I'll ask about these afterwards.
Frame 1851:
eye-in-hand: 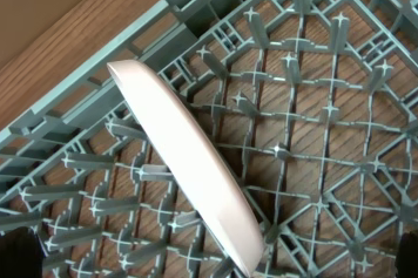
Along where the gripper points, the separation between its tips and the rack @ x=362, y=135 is 24.8 cm.
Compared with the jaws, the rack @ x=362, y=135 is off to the right.
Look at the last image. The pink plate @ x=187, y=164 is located 10.9 cm from the end effector's fingertips.
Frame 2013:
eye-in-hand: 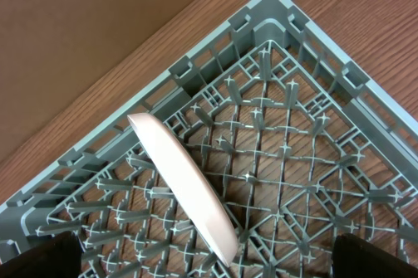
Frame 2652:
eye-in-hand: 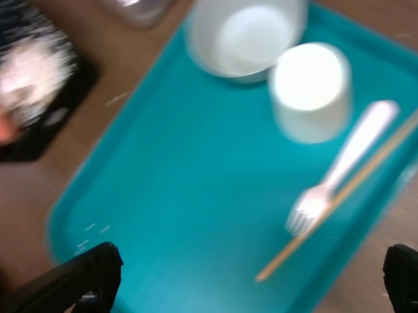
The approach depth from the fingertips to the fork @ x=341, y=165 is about 17.5 cm.
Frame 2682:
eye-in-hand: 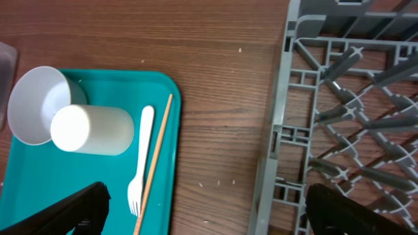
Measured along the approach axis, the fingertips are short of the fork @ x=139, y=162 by 17.8 cm.
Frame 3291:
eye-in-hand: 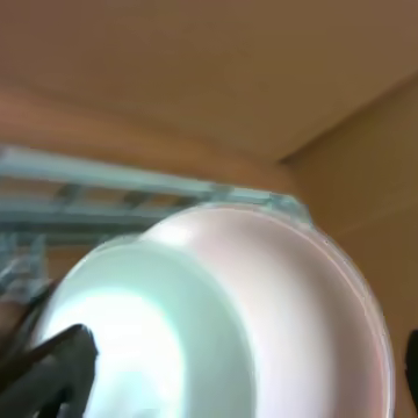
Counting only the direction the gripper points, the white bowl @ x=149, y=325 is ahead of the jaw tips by 12.1 cm.
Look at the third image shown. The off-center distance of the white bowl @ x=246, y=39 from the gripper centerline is 0.8 cm left.
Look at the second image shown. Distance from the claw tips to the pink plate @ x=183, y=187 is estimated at 10.9 cm.
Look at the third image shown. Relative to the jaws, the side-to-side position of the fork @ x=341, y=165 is 8.6 cm right.
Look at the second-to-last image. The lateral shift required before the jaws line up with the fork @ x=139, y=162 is 9.9 cm left.
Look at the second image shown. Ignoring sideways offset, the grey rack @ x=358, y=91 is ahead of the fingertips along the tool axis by 22.5 cm.
